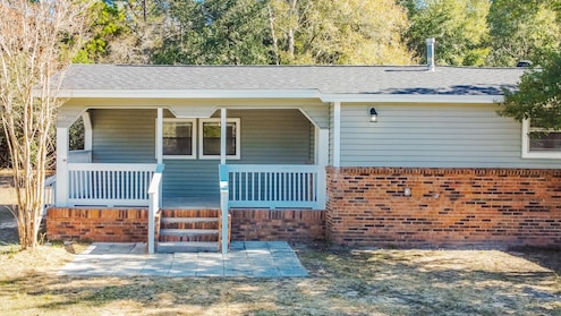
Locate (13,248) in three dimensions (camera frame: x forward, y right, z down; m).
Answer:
(8.59, -4.31, 1.46)

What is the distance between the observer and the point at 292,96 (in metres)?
10.1

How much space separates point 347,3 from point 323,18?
1309 mm

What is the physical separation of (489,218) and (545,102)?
2.30m

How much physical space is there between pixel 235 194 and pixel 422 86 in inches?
166

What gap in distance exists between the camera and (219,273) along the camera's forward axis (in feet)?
24.6

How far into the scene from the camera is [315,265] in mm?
8150

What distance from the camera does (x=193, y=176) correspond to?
498 inches

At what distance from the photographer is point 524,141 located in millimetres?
10010

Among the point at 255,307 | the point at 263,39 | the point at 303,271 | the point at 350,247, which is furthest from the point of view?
the point at 263,39

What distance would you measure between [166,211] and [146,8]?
786 inches

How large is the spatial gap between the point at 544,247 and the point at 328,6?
1892cm

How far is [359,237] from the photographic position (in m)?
9.72

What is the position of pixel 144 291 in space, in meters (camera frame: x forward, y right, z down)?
(6.47, -1.63, 1.61)

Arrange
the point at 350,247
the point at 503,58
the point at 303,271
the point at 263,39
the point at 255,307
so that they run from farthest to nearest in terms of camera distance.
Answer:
the point at 503,58 > the point at 263,39 > the point at 350,247 > the point at 303,271 > the point at 255,307

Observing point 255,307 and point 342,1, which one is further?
point 342,1

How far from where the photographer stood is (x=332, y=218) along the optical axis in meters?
9.71

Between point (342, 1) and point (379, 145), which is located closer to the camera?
point (379, 145)

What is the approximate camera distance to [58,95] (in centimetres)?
922

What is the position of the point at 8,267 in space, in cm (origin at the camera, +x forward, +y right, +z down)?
(744, -379, 153)

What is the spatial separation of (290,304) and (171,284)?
1.65 metres

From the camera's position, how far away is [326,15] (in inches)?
1044

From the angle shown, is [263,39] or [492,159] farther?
[263,39]
